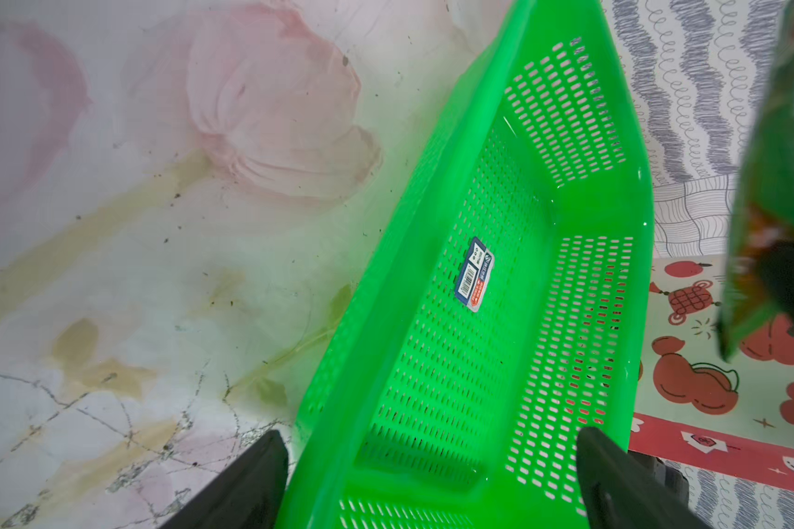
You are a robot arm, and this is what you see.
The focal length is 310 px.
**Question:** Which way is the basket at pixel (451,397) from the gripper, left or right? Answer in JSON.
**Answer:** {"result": "right"}

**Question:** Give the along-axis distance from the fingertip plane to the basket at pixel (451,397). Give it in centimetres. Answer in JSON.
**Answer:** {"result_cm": 11.9}

